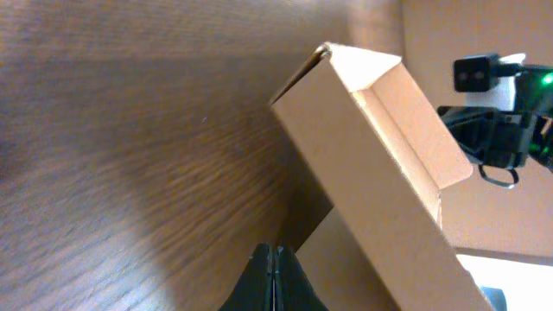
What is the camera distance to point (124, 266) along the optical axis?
0.377 ft

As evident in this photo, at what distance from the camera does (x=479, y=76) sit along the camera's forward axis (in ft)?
1.101

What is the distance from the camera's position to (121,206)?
4.52 inches

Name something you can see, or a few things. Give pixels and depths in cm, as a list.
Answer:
- wood table (130, 130): 11.9 cm
- container (371, 190): 12.6 cm

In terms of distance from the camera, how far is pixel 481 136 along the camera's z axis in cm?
32.7

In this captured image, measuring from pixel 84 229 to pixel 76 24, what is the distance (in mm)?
76

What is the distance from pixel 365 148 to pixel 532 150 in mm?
389

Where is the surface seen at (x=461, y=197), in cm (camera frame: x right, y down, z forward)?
(57.5, 12.8, 86.6)

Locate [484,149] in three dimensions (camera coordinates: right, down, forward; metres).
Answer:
(0.244, -0.008, 0.327)

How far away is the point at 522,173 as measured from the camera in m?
0.782

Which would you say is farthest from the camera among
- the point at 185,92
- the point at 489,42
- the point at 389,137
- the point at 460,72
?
the point at 489,42

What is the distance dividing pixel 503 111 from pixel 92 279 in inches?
16.48

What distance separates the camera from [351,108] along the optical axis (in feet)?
0.398

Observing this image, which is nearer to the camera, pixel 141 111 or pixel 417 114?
pixel 141 111

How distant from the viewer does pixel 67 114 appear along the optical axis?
10.0 centimetres

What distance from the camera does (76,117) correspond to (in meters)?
0.102

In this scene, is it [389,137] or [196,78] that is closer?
[196,78]

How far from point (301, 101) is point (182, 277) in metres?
0.104
